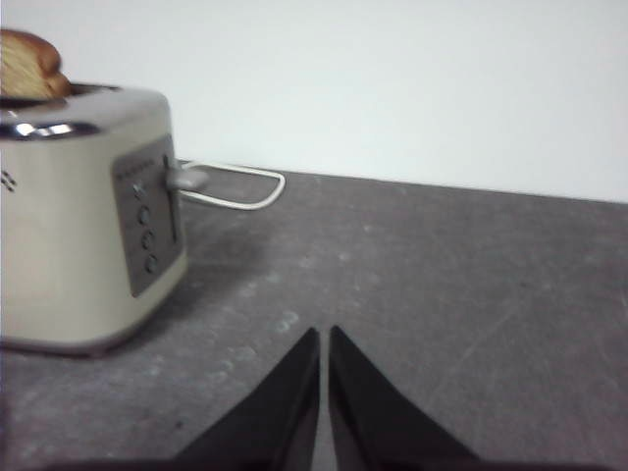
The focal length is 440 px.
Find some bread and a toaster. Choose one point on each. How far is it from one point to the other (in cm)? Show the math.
Bread: at (31, 61), depth ~ 32.9 cm
Toaster: at (94, 237), depth ~ 29.8 cm
Gap across the image ~ 14.6 cm
Depth gap = 32.9 - 29.8 = 3.1 cm
Total distance = sqrt(gap across the image**2 + depth gap**2) = sqrt(14.6**2 + 3.1**2) = 14.9 cm
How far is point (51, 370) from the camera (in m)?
0.329
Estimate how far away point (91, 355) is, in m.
0.345
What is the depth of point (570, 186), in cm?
70.7
